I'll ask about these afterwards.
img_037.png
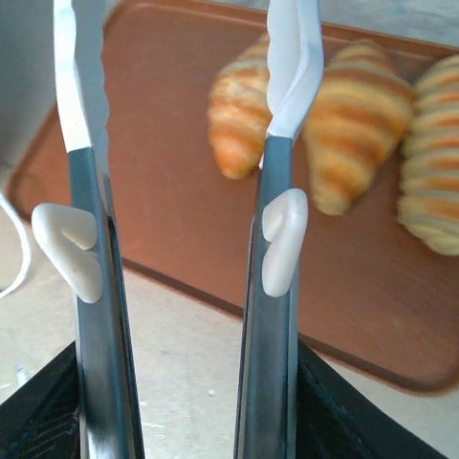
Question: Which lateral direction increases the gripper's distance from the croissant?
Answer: left

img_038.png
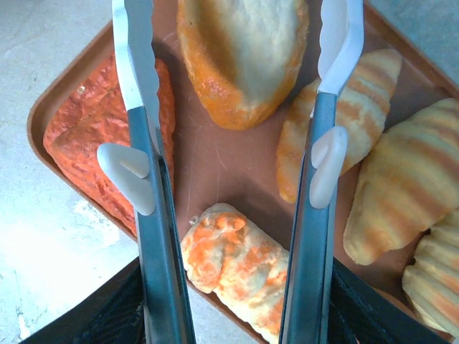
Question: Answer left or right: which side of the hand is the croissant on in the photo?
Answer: right

